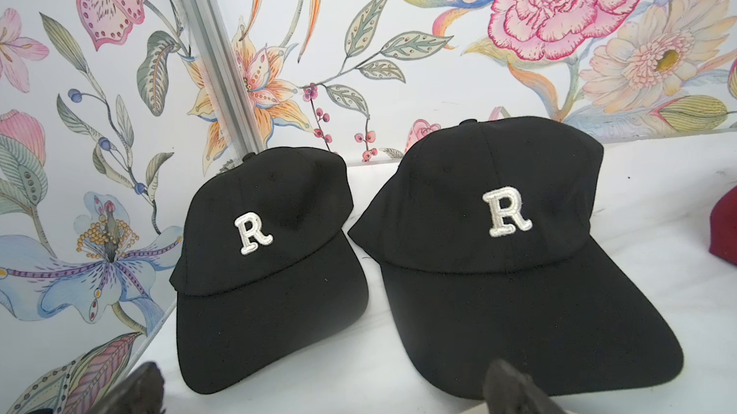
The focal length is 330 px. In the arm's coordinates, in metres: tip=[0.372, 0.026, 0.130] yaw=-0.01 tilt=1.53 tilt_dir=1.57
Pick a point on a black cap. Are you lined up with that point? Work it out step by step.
Black cap: at (503, 283)
Spot straight below the gripper: below the picture
Offset right in the picture ≈ 0.105 m
Offset up in the picture ≈ 0.109 m
Picture right, in the arm's axes = (cos(yaw), sin(yaw)) = (cos(-0.01), sin(-0.01)) = (1.000, -0.010)
Picture up, in the arm's axes = (-sin(yaw), cos(yaw)) = (0.010, 1.000)
Move = offset right * picture right + offset up * picture up = 0.105 * (1.000, -0.010) + 0.109 * (0.010, 1.000) = (0.106, 0.108) m
New position = tip + move = (0.372, 0.026) + (0.106, 0.108) = (0.478, 0.134) m
Length of the move = sqrt(0.106^2 + 0.108^2) = 0.151 m
Lined up (within 0.02 m)? 0.151 >= 0.02, so no
